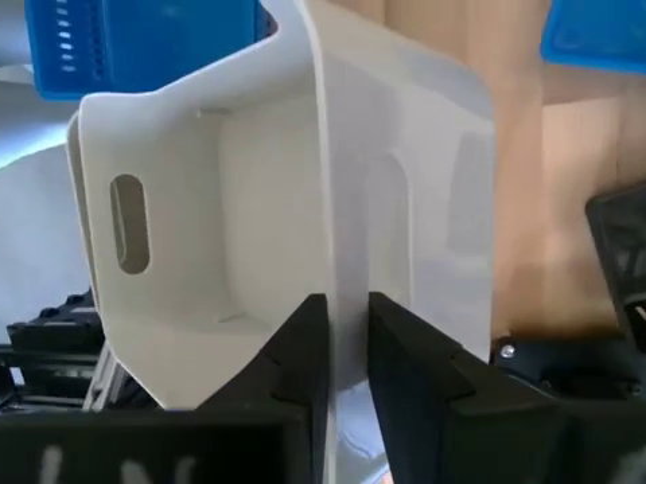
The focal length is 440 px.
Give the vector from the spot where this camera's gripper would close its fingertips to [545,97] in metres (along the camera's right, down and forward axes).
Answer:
(0.148, -0.119, 0.195)

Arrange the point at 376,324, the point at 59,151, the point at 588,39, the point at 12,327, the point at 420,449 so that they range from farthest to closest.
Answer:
the point at 59,151
the point at 12,327
the point at 588,39
the point at 376,324
the point at 420,449

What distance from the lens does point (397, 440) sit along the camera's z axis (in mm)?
78

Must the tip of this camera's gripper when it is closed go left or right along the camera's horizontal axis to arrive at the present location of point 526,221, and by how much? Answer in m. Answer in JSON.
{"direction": "right", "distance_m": 0.147}

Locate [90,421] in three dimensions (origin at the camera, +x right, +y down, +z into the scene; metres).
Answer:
(-0.019, 0.014, 0.034)

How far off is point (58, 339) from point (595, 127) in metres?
0.563

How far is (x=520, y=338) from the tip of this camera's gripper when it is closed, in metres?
0.299

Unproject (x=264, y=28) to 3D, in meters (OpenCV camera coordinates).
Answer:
(-0.044, -0.158, 0.319)

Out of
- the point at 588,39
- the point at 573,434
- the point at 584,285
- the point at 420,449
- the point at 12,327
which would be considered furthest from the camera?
the point at 12,327

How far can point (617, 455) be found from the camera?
0.117ft

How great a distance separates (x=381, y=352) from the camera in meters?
0.086

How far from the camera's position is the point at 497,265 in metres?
0.348

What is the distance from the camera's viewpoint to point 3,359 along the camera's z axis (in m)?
0.496

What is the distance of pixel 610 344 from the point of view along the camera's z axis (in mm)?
324

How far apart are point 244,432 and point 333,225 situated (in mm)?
60

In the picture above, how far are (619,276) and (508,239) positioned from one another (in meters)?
0.080

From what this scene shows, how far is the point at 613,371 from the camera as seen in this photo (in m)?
0.312

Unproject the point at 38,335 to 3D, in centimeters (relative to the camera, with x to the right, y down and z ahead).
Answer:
(-33.7, 11.1, 49.6)

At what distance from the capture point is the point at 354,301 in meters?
0.095

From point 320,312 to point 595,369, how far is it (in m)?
0.315

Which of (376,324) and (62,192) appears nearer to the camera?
(376,324)

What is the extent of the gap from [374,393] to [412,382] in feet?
0.082

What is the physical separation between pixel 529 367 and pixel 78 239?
1560mm

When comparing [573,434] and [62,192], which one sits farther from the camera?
[62,192]

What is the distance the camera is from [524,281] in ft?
1.138

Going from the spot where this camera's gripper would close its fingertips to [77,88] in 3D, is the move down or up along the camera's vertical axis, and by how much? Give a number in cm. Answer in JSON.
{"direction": "up", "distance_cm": 12.1}

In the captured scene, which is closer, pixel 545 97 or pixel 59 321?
pixel 545 97
